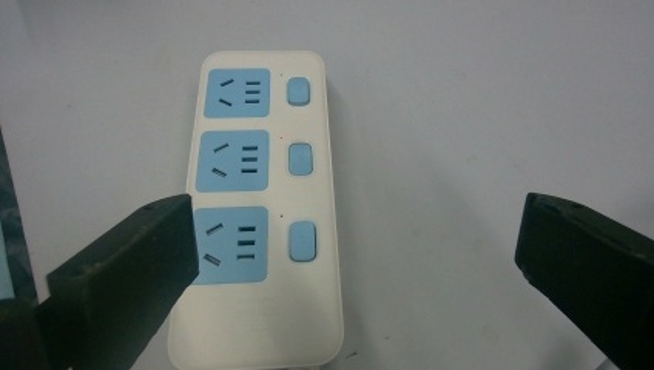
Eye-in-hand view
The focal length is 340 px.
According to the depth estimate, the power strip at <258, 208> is 15 cm from the camera.
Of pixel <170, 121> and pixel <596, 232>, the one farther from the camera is pixel <170, 121>.
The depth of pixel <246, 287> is 14 cm.
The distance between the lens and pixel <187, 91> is 22 cm.
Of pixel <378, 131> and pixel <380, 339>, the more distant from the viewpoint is pixel <378, 131>.
